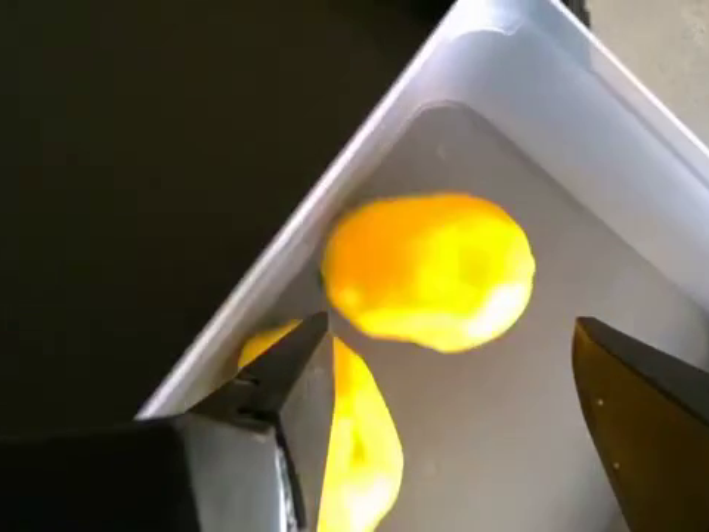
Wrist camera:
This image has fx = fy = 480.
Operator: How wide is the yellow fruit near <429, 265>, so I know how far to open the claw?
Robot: 6.3 cm
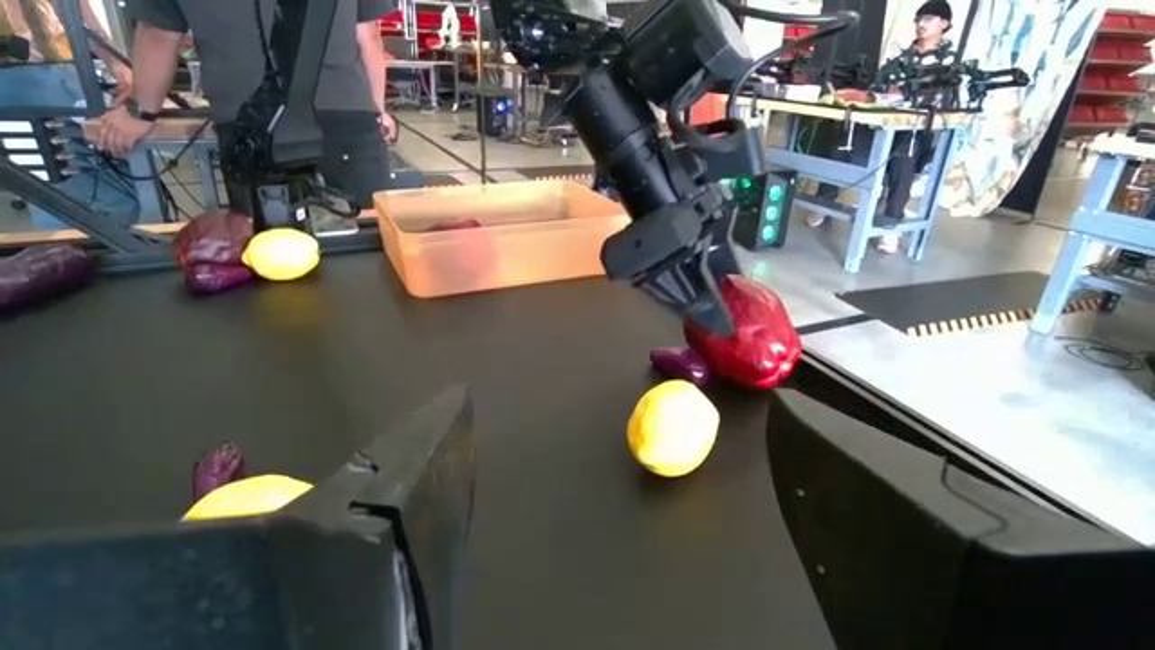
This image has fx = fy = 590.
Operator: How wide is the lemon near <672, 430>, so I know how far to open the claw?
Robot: 5.6 cm
